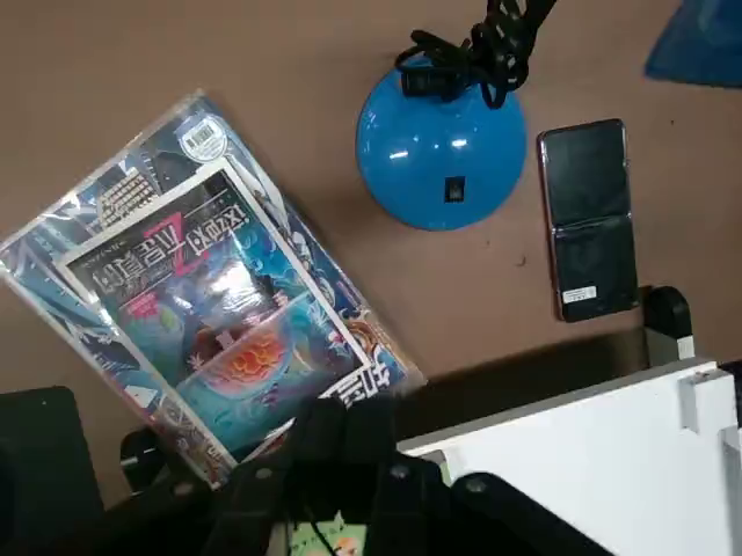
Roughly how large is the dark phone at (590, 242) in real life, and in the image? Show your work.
Real size ≈ 16.5 cm
Edge pixels: (580, 126), (597, 315)
Size in pixels = √((597 - 580)² + (315 - 126)²) = 190 px
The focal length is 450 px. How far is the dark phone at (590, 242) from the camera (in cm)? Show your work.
Depth = focal length · real size / size in pixels = 450 · 16.5 / 190 = 39.1 cm
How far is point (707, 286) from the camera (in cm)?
41.6
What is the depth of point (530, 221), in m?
0.39
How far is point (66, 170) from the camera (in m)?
0.35
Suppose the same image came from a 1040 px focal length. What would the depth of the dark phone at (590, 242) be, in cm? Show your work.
Depth = focal length · real size / size in pixels = 1040 · 16.5 / 190 = 90.3 cm
